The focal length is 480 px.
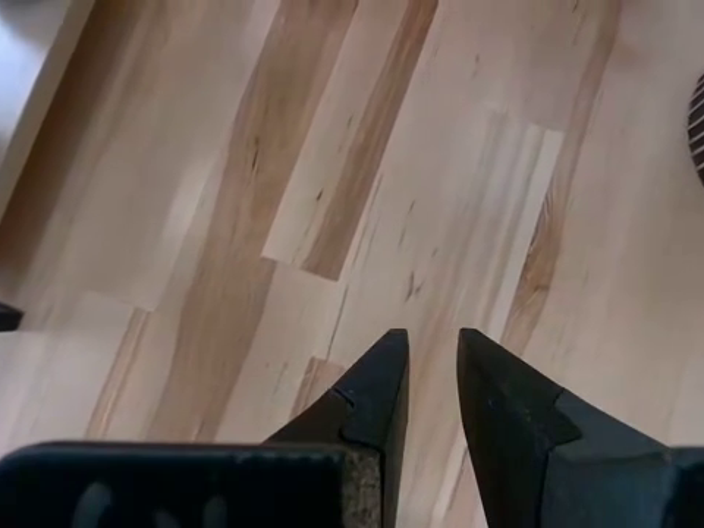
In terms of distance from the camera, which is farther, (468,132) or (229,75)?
(229,75)

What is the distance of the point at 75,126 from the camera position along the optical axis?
0.29 m

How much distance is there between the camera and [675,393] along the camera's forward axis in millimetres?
215

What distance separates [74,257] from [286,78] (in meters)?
0.15

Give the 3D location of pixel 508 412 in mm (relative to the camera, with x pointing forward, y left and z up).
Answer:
(69, -24, -22)

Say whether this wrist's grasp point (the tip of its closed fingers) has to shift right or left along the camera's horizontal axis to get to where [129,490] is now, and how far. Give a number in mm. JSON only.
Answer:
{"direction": "left", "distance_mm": 36}

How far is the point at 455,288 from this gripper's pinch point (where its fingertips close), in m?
0.14

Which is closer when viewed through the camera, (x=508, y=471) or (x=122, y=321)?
(x=508, y=471)

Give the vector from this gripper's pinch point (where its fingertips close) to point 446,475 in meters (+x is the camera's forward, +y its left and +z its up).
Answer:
(0.118, -0.026, -0.083)

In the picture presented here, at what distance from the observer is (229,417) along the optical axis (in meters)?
0.25

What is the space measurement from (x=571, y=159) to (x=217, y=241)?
193 millimetres

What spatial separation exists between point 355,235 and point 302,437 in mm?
195

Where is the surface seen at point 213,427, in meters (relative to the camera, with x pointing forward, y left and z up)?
(0.248, 0.070, -0.084)

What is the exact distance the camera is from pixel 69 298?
271 mm

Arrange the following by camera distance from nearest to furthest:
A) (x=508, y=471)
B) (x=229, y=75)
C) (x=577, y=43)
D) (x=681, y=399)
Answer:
(x=508, y=471), (x=681, y=399), (x=577, y=43), (x=229, y=75)

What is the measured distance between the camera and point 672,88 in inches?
9.32

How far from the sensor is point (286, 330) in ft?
0.82

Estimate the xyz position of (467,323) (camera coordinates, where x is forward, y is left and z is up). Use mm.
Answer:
(236, -58, -30)

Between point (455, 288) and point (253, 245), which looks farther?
point (253, 245)

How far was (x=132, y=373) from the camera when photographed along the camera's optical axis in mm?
259

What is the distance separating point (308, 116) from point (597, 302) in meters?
0.18

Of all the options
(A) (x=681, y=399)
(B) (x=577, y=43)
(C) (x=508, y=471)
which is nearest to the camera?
(C) (x=508, y=471)

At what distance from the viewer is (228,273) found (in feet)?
0.85

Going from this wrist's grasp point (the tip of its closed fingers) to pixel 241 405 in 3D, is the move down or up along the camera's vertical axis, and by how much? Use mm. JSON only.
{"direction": "down", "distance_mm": 52}

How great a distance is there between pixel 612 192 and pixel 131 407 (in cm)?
27.4

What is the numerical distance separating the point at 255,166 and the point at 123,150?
0.08 metres

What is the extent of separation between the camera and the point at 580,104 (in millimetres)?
243
